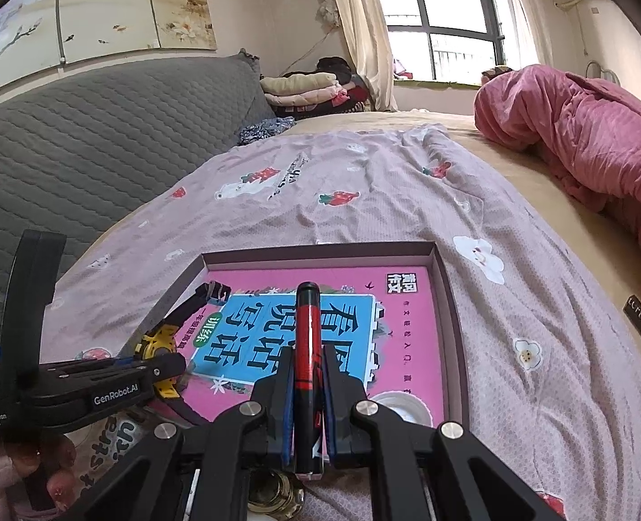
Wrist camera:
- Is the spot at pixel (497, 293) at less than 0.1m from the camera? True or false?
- False.
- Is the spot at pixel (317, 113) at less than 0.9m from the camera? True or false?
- False.
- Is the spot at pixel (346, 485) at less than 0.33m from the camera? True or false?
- True.
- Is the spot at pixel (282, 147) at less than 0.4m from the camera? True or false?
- False.
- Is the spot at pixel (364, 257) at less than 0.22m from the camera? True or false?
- False.
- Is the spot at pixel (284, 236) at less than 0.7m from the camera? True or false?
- True.
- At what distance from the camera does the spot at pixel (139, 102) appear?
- Around 0.718m.
